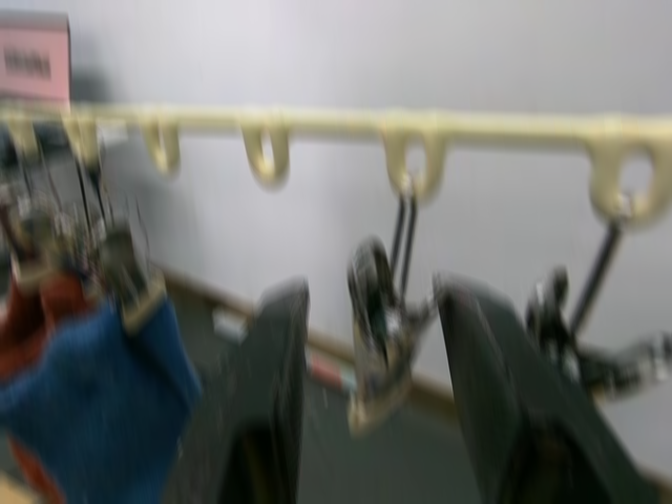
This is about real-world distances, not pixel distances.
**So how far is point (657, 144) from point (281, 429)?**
4.0 inches

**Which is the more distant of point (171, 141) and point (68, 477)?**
point (68, 477)

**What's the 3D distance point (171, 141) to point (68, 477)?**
5.4 inches

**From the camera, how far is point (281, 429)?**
2.5 inches

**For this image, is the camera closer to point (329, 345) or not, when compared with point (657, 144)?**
nope

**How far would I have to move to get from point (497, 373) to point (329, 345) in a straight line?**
40.3 inches

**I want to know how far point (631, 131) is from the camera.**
3.7 inches

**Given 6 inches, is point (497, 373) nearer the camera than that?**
yep

